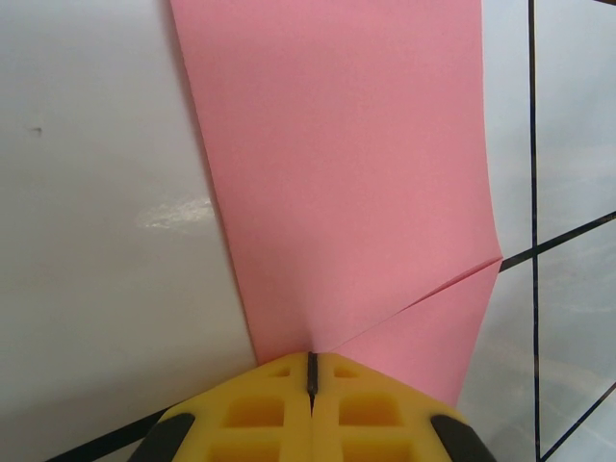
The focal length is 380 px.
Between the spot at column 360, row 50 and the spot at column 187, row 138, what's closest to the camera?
The spot at column 187, row 138
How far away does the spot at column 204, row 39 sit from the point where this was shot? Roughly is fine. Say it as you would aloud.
Seventy-four millimetres
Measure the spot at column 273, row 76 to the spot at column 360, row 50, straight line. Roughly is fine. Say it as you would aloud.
Twenty-seven millimetres
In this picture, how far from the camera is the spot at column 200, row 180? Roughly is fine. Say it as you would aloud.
Seventy-seven millimetres
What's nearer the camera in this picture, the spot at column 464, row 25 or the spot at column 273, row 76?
The spot at column 273, row 76
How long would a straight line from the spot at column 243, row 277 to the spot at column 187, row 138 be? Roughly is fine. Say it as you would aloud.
Thirty-one millimetres
